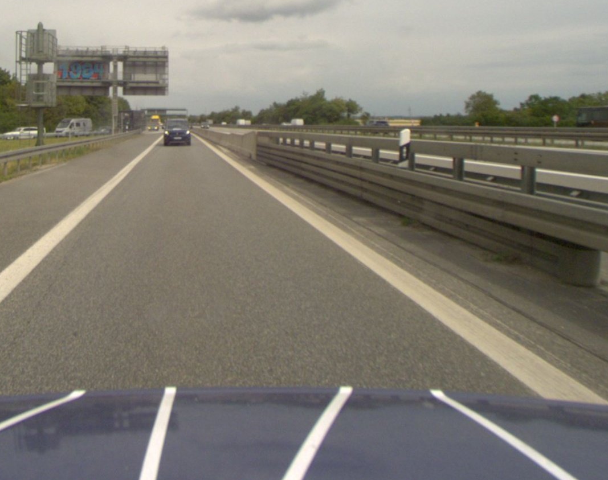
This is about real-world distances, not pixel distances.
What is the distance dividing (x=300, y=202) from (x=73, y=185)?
251 inches

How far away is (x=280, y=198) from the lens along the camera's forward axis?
11.3 metres

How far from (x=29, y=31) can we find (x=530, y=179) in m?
24.6

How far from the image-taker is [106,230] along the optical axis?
7.63 meters

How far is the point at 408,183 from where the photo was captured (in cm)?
788

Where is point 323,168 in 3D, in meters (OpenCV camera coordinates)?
(0.32, -1.54, 11.61)

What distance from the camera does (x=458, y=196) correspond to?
23.2ft

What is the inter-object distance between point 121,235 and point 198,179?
7373mm

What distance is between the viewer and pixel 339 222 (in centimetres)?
890

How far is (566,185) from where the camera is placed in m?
5.18

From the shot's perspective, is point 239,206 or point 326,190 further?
point 326,190

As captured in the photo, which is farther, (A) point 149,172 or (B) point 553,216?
(A) point 149,172

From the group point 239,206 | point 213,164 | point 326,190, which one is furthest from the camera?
point 213,164

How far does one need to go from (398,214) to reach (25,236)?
219 inches

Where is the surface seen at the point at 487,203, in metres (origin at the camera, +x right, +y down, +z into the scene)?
(1.90, -0.45, 6.44)

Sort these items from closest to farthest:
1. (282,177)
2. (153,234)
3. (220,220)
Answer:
1. (153,234)
2. (220,220)
3. (282,177)

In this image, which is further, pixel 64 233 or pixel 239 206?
pixel 239 206

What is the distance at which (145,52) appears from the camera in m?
59.4

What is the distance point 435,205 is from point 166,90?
2364 inches

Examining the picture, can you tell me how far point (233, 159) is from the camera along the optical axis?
70.9 feet

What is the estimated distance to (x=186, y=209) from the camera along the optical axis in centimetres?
955

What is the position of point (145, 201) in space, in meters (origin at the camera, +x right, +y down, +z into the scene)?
(-3.33, -0.72, 10.47)

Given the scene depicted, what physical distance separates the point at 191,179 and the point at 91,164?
271 inches
